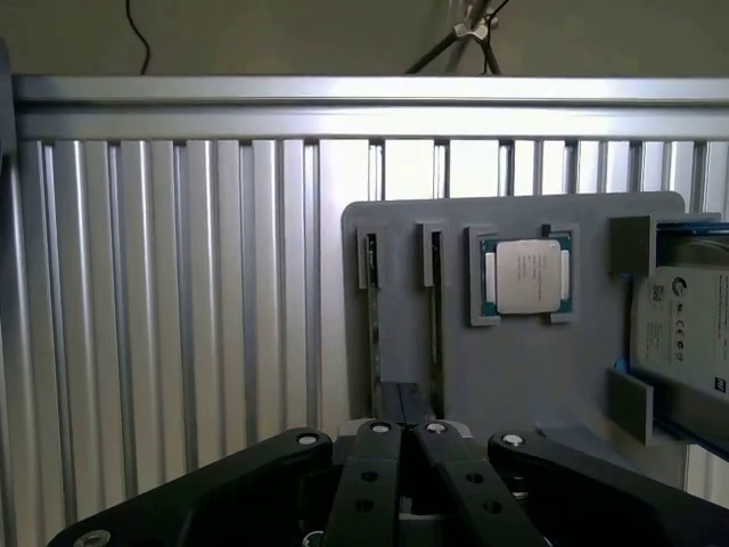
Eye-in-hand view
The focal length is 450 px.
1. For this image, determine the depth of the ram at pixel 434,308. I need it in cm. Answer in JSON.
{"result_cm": 25.9}
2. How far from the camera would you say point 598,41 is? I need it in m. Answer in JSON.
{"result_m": 1.087}
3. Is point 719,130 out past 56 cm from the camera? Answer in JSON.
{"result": false}
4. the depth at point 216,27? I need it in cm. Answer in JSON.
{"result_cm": 109.0}
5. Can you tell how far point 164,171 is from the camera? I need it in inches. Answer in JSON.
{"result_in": 10.7}
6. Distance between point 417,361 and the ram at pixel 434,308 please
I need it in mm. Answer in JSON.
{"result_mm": 39}
